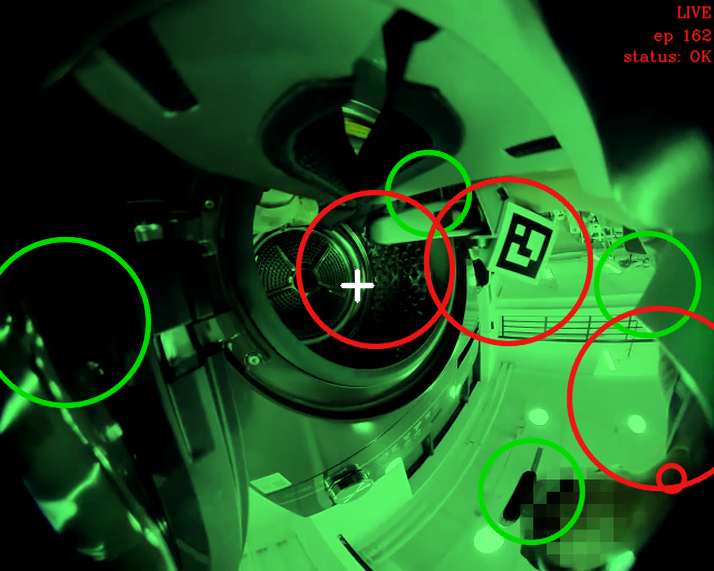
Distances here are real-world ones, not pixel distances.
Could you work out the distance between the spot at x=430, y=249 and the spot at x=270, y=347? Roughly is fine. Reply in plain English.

~16 inches

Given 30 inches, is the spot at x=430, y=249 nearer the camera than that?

yes

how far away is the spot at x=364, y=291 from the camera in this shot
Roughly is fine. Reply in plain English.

That's 28 inches.

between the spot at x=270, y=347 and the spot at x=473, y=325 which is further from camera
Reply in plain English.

The spot at x=473, y=325, I'd say.

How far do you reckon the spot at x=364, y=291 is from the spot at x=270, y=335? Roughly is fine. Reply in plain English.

~23 inches

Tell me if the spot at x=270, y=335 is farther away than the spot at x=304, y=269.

no

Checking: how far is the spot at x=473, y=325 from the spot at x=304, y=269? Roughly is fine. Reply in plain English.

approx 23 inches

